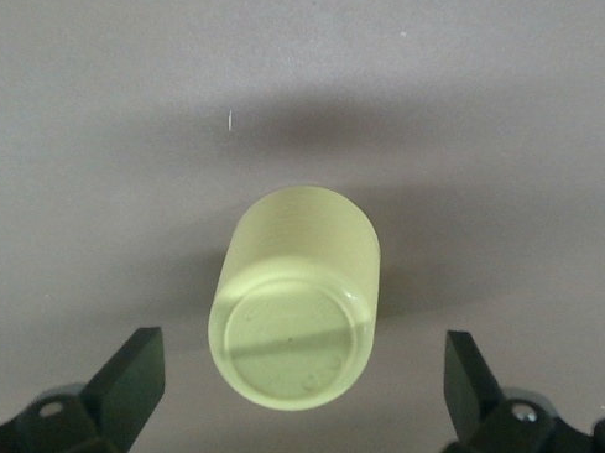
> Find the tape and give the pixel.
I don't see the tape anywhere in the frame.
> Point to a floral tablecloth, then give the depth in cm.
I don't see the floral tablecloth anywhere in the frame.
